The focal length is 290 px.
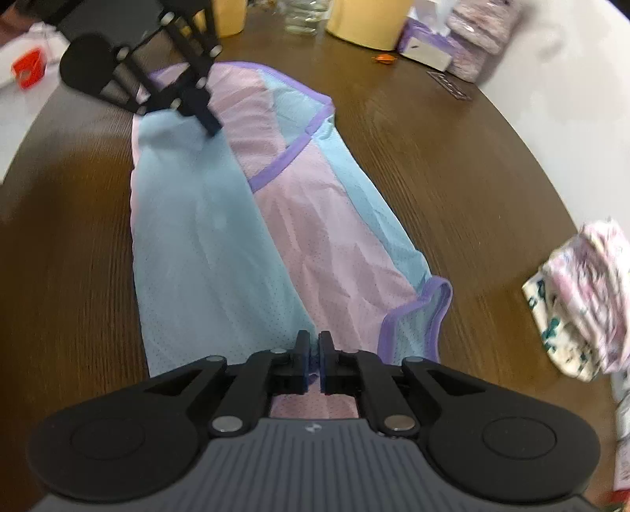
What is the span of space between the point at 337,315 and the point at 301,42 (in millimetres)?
436

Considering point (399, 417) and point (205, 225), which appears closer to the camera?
point (399, 417)

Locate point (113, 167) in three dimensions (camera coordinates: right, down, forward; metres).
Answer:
(-0.173, -0.086, 0.200)

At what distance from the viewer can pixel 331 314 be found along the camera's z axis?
18.5cm

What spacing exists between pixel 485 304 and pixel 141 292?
26.9 centimetres

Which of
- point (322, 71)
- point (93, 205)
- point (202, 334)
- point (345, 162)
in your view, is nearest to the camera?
point (202, 334)

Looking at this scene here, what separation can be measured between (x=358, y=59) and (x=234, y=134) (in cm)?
29.2

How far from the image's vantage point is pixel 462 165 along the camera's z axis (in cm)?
31.1

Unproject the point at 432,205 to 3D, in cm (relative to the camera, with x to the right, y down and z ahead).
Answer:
(11.2, -5.9, 26.2)

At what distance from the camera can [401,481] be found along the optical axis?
4.0 centimetres

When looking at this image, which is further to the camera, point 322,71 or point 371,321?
point 322,71

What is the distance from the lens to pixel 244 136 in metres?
0.240

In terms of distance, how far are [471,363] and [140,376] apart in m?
0.234

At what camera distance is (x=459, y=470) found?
0.041m

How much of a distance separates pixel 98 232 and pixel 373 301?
207 millimetres

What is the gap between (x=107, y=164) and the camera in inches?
7.87

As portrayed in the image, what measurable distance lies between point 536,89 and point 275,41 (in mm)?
490

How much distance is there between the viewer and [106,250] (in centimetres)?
17.1

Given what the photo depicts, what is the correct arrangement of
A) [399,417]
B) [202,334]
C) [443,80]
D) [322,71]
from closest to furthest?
[399,417]
[202,334]
[322,71]
[443,80]

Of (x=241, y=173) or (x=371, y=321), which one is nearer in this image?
(x=371, y=321)

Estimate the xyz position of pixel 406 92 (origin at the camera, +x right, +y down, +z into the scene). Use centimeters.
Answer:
(13.5, -25.8, 36.4)

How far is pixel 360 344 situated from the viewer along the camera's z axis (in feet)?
0.591

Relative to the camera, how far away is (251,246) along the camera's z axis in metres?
0.191
